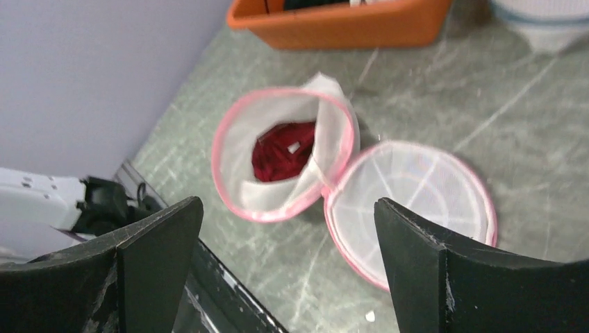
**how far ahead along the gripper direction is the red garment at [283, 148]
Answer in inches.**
8.1 inches.

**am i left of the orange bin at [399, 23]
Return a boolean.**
True

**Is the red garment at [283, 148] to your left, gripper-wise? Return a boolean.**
True

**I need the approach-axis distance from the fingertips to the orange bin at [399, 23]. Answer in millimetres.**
282 millimetres.

